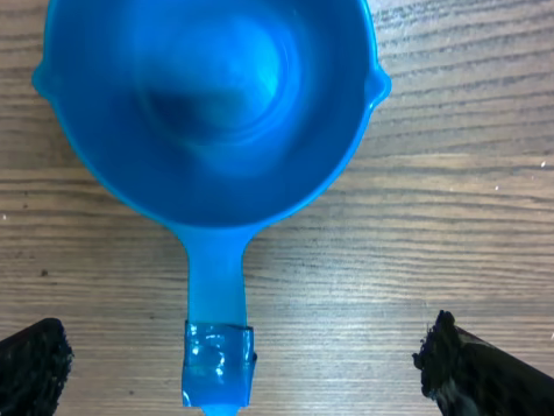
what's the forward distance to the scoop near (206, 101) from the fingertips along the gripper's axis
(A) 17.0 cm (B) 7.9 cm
B
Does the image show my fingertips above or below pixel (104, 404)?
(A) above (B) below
A
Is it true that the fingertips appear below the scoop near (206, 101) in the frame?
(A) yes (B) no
A
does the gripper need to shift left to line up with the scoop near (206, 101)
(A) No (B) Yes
B
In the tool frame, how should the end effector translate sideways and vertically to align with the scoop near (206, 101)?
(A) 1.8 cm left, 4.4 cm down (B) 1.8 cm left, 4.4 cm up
B
